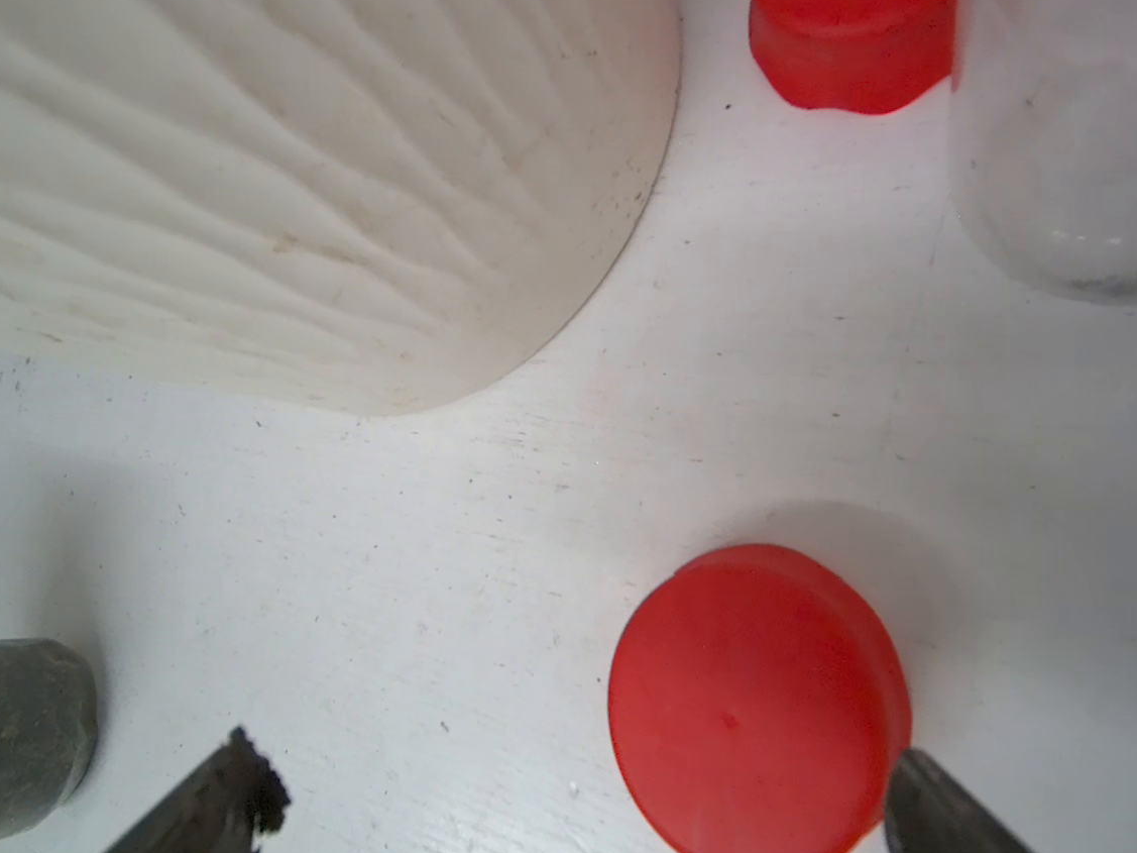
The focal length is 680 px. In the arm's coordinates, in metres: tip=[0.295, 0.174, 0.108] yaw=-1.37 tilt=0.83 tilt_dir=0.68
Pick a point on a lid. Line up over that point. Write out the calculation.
Lid: pixel (753, 713)
Going straight down, the gripper lands at: (706, 710)
Error right in the image: about 0.010 m
Error up in the image: about 0.001 m
Image right, in the arm's axes = (cos(yaw), sin(yaw)) = (cos(-1.37), sin(-1.37)) = (0.199, -0.980)
Image up, in the arm's axes = (-sin(yaw), cos(yaw)) = (0.980, 0.199)
Move = error right * image right + error up * image up = 0.010 * (0.199, -0.980) + 0.001 * (0.980, 0.199) = (0.003, -0.010) m
Target = tip + move = (0.295, 0.174) + (0.003, -0.010) = (0.298, 0.164) m
Length of the move = sqrt(0.003^2 + (-0.010)^2) = 0.010 m
Lined up before the move (within 0.02 m)? 0.010 < 0.02, so yes
